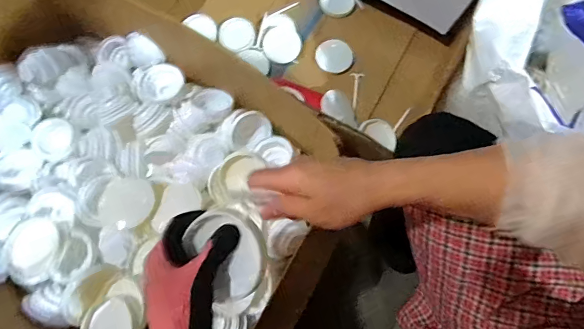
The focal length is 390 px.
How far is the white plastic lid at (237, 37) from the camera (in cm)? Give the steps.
Edge pixels: (217, 34), (256, 34)
Real size ≈ 9.4 cm
Size in the image = 256 − 217 = 39 px
Depth = focal length × real size ÷ size in the image = 390 × 9.4 ÷ 39 = 94.0 cm
